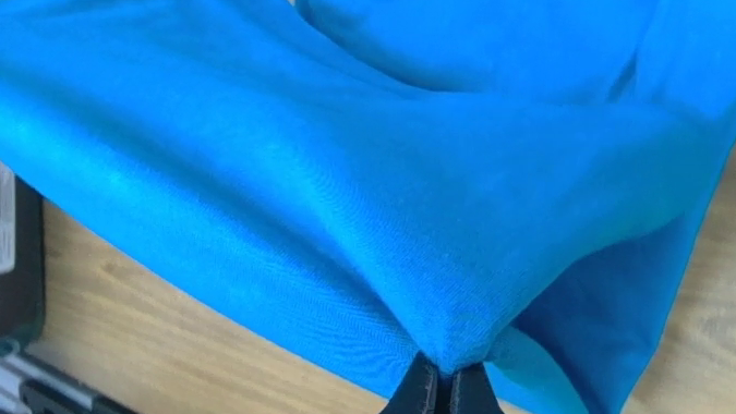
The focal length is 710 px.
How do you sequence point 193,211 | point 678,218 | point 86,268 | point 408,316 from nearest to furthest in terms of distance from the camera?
point 408,316, point 193,211, point 678,218, point 86,268

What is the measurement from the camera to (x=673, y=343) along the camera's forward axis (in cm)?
28.2

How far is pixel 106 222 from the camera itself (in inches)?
7.66

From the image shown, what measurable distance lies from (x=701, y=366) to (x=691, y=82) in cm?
11.7

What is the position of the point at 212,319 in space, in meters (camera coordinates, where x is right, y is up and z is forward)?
(-0.098, -0.073, 0.472)

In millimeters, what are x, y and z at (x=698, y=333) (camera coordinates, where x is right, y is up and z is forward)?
(136, -52, 274)

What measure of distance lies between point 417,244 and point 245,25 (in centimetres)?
17.5

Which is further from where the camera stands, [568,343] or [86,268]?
[86,268]

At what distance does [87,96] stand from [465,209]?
115 millimetres

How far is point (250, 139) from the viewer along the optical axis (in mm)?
192

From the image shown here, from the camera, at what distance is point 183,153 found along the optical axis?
197 mm

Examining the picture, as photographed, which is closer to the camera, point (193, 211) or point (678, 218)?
point (193, 211)

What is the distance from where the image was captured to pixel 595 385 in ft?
0.839

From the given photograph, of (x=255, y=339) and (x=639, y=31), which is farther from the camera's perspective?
(x=255, y=339)

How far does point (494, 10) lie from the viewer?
0.308 m

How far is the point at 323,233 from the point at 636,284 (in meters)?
0.146

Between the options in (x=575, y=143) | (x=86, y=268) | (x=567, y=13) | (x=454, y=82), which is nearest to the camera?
(x=575, y=143)

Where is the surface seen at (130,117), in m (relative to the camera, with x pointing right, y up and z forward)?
(-0.064, 0.024, 0.209)

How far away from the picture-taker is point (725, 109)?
0.246 m

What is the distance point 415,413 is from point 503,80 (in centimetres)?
22.6

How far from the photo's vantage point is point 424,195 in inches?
6.74

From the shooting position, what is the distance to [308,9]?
365 millimetres
